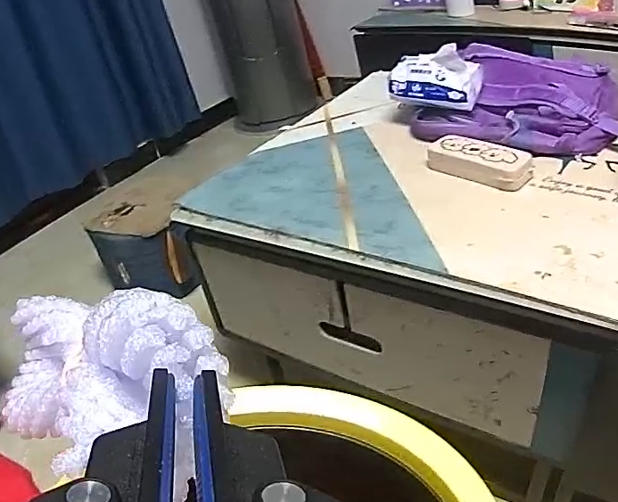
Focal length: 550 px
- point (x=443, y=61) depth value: 87.3 centimetres
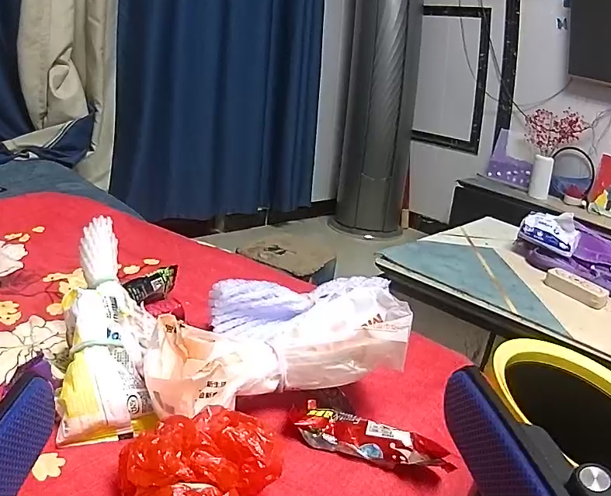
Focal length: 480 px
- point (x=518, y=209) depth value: 192.9 centimetres
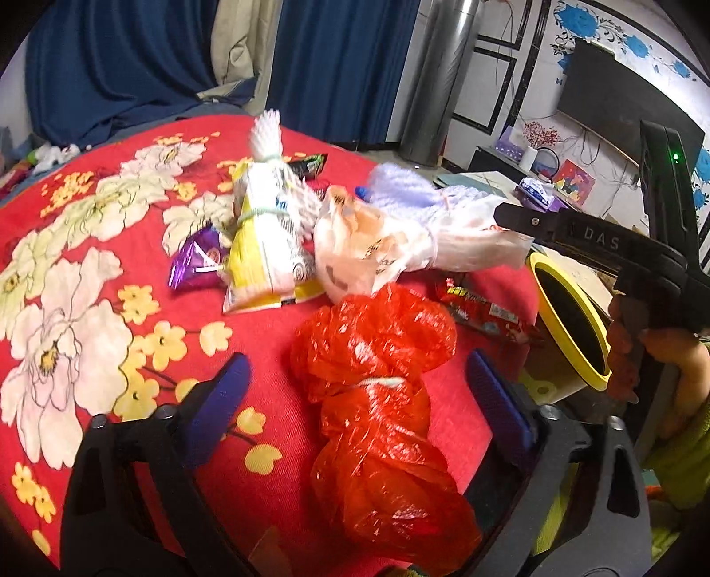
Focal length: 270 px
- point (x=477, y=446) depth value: 13.1 centimetres
